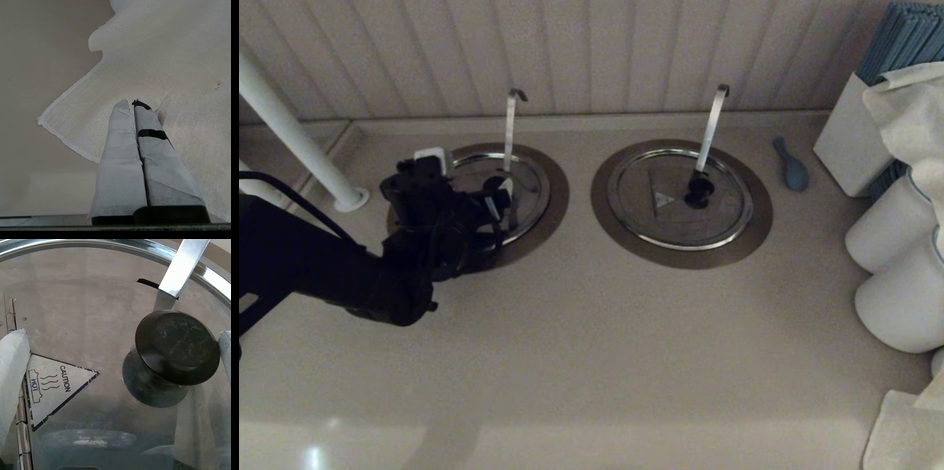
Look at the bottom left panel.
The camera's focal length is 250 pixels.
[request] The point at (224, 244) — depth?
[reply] 9.2 inches
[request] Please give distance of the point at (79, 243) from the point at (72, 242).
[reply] 0.2 inches
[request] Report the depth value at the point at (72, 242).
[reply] 7.4 inches
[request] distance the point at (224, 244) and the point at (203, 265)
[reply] 2.6 inches
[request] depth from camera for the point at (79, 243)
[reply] 7.4 inches
